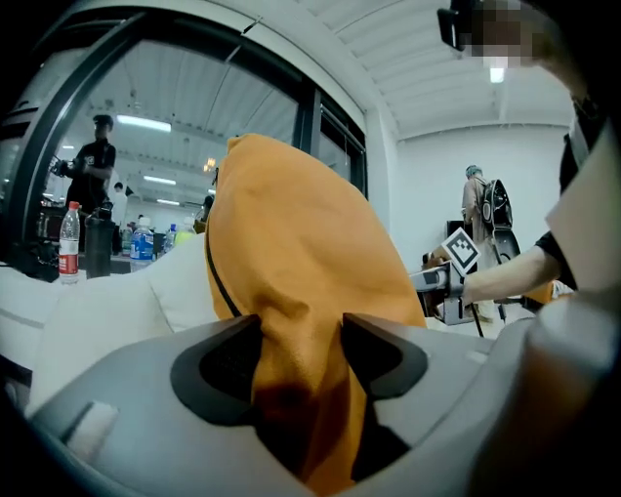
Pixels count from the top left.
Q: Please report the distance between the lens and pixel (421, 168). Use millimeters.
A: Pixel (421, 168) sits about 1960 mm away.
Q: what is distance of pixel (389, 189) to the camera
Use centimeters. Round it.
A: About 142 cm from the camera.
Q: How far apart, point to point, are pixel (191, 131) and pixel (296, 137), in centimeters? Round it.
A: About 281 cm apart.
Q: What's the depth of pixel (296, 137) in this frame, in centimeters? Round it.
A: Pixel (296, 137) sits about 107 cm away.
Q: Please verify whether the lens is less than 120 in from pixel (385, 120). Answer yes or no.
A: yes
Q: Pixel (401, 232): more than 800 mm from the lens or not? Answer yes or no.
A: yes
